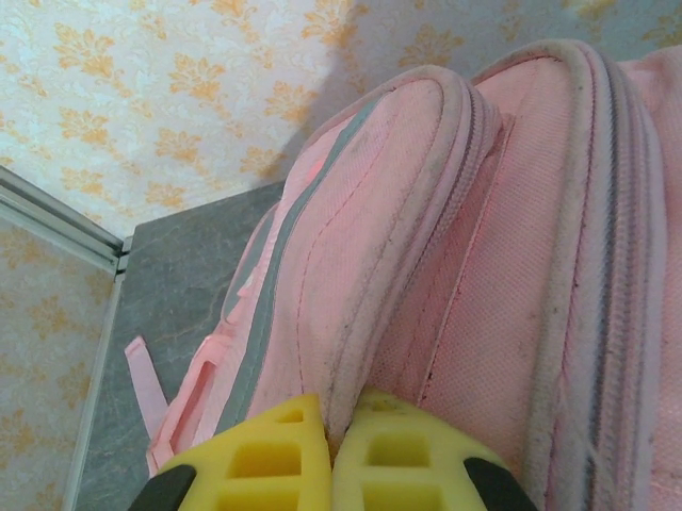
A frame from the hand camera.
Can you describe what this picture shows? A yellow two-fingered gripper is at the edge of a pink backpack with grey trim, which rests on a dark grey surface beside a wall with a yellow floral pattern.
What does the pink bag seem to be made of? Woven fabric
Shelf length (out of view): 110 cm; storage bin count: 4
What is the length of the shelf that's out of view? The shelf is 110 cm long.
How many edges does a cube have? 12 edges
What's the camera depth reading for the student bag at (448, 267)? The depth is 9.9 cm.
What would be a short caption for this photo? Yellow gripper at a pink backpack
